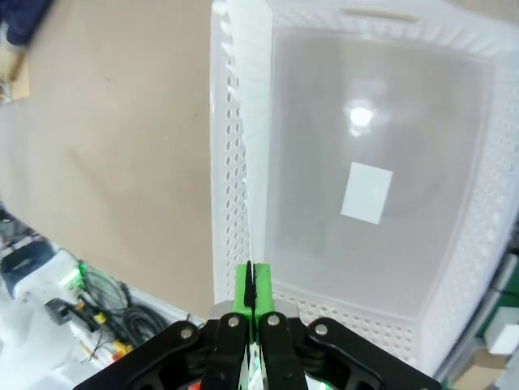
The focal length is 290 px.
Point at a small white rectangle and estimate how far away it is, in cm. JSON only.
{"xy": [366, 192], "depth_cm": 24.4}
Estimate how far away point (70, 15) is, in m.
0.316
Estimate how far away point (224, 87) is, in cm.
19.3
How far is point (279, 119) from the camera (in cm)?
25.3
